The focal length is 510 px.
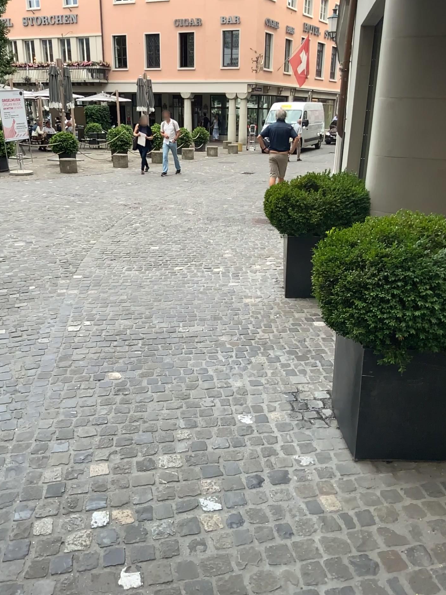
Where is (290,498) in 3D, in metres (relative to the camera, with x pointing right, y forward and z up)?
(0.29, 2.20, -0.87)

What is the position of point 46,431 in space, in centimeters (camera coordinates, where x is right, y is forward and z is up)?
(-94, 269, -71)

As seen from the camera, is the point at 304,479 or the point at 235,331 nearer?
the point at 304,479

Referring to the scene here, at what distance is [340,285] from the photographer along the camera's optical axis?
2.25 m

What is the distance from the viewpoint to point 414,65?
3952 mm

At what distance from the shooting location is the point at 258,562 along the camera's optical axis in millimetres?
1885

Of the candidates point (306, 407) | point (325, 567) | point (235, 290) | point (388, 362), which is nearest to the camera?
point (325, 567)

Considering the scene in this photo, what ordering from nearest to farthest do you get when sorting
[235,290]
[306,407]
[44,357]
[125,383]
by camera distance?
[306,407] → [125,383] → [44,357] → [235,290]

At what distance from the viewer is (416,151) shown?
4.13m

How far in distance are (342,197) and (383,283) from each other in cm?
246

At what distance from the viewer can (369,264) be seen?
217 centimetres

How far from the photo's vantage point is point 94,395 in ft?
10.0

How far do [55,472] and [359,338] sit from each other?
1527 millimetres

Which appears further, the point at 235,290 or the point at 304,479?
the point at 235,290

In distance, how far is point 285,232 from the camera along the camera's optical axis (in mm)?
4664

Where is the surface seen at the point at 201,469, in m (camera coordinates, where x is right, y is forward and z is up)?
(-0.10, 2.39, -0.81)

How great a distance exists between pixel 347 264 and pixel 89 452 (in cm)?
154

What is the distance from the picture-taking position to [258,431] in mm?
2692

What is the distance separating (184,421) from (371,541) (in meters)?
1.16

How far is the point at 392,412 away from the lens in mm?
2348

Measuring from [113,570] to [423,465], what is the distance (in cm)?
148

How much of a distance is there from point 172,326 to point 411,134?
248 centimetres
